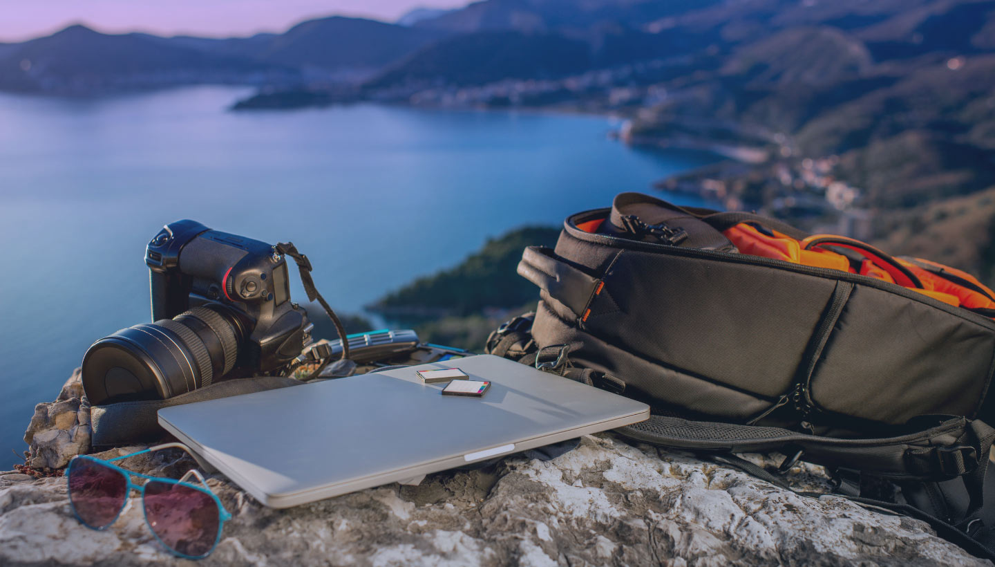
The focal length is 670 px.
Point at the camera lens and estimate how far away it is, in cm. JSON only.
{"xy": [163, 356], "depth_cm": 55.8}
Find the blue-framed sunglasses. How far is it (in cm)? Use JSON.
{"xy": [159, 503], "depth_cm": 42.4}
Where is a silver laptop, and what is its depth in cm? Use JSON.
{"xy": [386, 426], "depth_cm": 50.6}
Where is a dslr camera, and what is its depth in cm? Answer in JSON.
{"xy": [201, 318], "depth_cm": 60.9}
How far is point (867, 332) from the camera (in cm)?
59.7
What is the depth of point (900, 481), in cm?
63.0
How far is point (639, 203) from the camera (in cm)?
78.8
